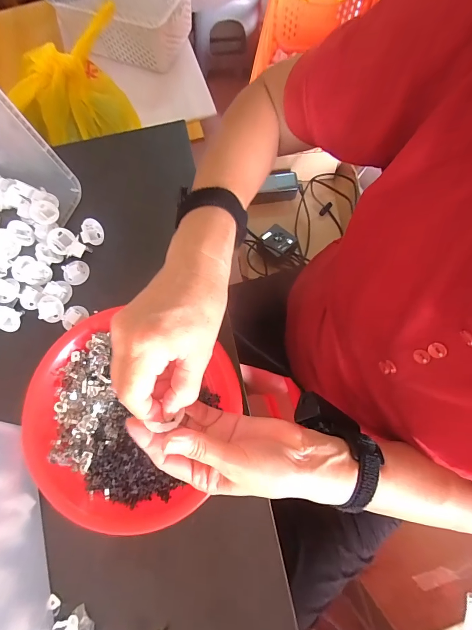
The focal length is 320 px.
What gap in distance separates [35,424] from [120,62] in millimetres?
904

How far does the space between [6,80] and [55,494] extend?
145.9 centimetres

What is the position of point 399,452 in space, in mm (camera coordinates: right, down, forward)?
(150, 128, 298)

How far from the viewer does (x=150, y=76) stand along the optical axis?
2.727ft

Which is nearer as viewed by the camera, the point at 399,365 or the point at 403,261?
the point at 403,261

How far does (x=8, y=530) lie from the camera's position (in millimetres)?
304

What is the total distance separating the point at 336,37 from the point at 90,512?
1.537 feet

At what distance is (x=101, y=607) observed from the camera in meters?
0.300

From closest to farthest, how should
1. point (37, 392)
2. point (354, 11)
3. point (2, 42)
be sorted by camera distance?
point (37, 392) → point (2, 42) → point (354, 11)

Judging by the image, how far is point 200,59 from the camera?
5.082 feet

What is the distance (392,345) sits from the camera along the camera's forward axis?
0.958 ft

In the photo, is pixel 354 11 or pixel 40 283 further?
pixel 354 11

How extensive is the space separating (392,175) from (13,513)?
46.5cm

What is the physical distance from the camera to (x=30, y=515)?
1.023 ft

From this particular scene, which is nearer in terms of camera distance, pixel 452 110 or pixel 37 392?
pixel 452 110

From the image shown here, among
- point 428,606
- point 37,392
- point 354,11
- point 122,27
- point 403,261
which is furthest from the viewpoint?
point 354,11

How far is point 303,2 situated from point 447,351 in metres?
1.684

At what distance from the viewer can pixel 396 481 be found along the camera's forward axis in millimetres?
278

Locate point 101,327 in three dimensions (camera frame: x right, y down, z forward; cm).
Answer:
(-15.9, 1.5, 36.6)

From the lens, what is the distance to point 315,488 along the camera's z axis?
249 mm

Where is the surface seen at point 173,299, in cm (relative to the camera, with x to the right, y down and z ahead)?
(-4.3, -1.0, 21.2)

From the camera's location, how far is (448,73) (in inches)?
7.76

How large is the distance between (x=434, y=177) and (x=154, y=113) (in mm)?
928
